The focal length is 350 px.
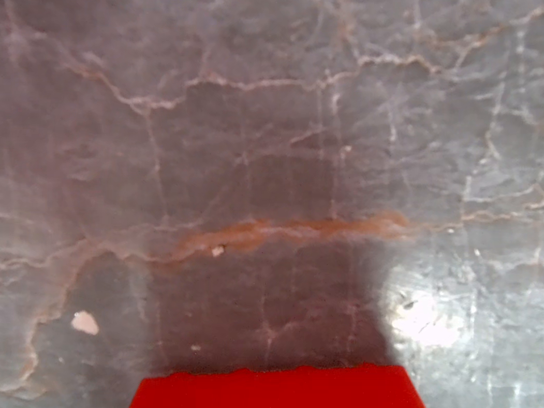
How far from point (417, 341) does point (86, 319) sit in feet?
0.27

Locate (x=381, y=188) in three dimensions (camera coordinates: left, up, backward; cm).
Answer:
(-2.4, 0.3, -7.7)

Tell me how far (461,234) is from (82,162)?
0.09 metres

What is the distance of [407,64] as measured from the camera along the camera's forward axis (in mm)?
72

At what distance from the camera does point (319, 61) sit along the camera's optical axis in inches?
2.83

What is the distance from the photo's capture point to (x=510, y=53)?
0.234ft

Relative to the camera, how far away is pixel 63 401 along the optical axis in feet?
0.30

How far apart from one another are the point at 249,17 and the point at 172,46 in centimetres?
1.6

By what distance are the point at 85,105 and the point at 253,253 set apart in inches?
1.80

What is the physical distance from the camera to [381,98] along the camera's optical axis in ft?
0.24

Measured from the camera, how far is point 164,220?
7.9 centimetres

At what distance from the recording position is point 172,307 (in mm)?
84

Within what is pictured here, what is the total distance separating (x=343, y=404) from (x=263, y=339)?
2.4 cm

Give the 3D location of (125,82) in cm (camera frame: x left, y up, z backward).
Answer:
(3.0, 2.3, -7.3)

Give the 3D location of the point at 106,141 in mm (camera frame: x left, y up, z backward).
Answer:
(35, 12, -76)

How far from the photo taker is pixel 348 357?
0.286 feet

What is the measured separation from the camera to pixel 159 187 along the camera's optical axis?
0.08 metres
